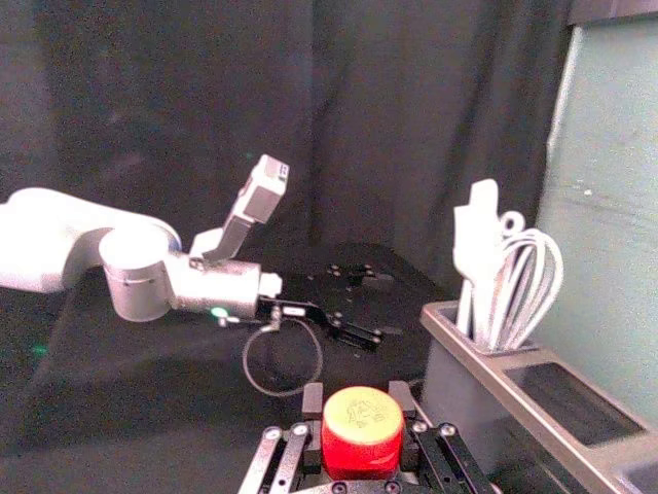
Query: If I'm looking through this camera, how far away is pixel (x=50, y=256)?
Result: Its depth is about 36.5 cm.
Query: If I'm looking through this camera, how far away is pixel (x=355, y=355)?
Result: Its depth is about 52.3 cm.
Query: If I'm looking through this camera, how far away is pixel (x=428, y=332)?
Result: Its depth is about 59.3 cm.
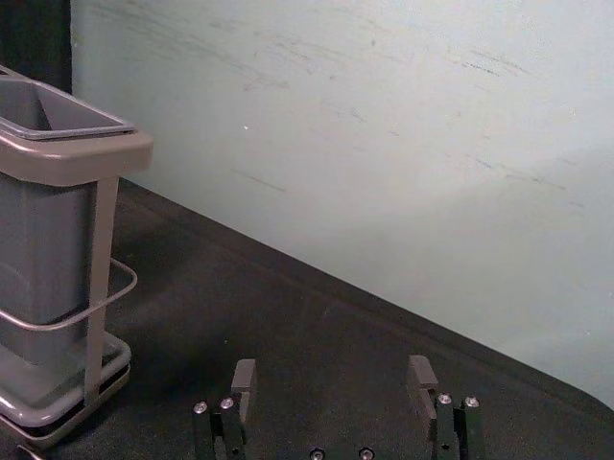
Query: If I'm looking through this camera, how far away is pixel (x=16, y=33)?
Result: Its depth is about 71.0 cm.
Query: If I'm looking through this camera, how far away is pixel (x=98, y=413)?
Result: Its depth is about 21.4 cm.
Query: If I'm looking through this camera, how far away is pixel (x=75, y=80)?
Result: Its depth is about 80.9 cm.
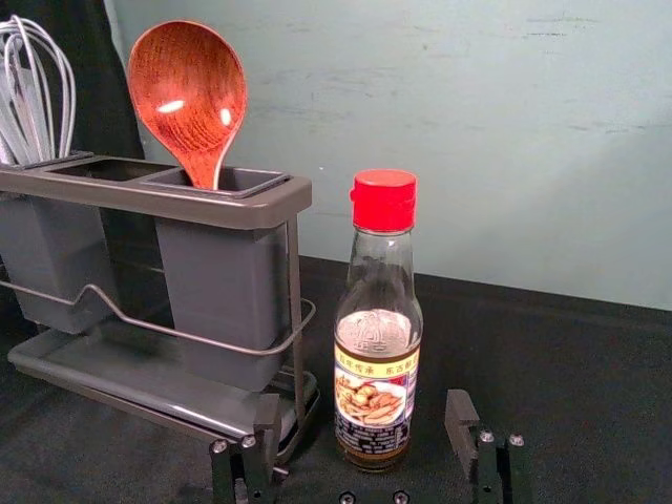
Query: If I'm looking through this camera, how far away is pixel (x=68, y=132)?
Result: Its depth is about 26.2 cm.
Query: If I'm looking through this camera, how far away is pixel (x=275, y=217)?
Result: Its depth is about 18.8 cm.
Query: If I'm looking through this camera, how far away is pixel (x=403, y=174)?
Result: Its depth is about 19.1 cm.
